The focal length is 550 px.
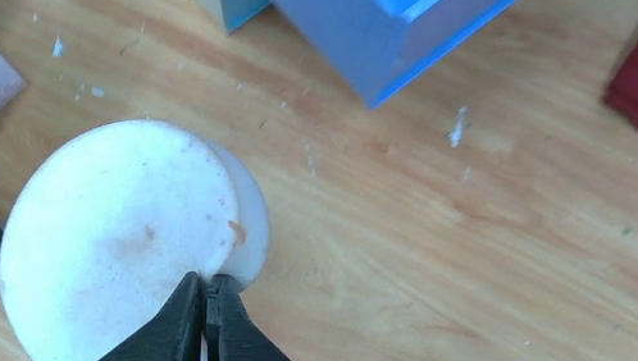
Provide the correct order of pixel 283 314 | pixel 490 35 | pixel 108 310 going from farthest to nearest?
pixel 490 35 > pixel 283 314 > pixel 108 310

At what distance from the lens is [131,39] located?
1.125 feet

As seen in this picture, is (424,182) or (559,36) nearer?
(424,182)

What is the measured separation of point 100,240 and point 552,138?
28.4 centimetres

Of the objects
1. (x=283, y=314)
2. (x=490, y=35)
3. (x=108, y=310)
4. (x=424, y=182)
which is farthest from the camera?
(x=490, y=35)

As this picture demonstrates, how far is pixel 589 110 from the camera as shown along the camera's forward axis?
0.353m

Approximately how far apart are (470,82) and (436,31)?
0.151 metres

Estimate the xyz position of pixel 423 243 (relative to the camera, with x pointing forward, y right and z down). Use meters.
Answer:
(0.323, 0.057, 0.036)

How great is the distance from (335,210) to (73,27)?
0.204 meters

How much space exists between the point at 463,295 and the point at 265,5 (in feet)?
0.677

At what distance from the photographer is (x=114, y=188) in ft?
0.468

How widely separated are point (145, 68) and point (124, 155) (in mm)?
212

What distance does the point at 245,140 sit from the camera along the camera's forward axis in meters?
0.330

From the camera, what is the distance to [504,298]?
31.8 cm

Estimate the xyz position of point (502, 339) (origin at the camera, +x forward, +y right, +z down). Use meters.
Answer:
(0.312, 0.098, 0.087)

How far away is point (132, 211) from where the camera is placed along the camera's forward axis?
14.2 centimetres

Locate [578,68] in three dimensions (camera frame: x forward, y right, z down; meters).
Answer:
(0.360, 0.152, -0.066)

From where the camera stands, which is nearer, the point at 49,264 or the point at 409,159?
the point at 49,264

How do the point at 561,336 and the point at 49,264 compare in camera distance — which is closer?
the point at 49,264

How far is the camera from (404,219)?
32.5 cm

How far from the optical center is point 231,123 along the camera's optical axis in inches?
13.11

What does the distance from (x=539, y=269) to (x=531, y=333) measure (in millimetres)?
36

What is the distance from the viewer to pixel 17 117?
1.058 feet
